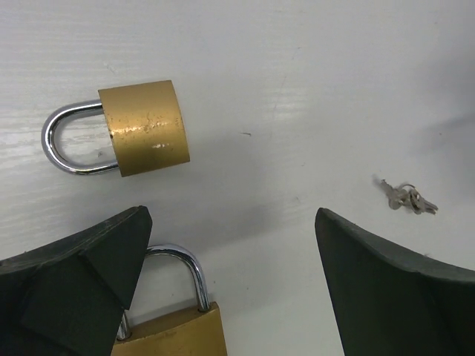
(1) With the shackle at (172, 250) as the fixed target, is the padlock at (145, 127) moved down or up in the image?
1: down
2: up
Solution: 1
(2) On which side of the shackle does the gripper appear in the picture, right or left?
1: left
2: right
Solution: 2
(3) If the gripper were moved 0.07m forward, would its fingertips pass beyond the padlock?
1: No
2: Yes
Solution: 2
(4) From the camera's view, does the gripper sit left or right of the padlock?
1: right
2: left
Solution: 1
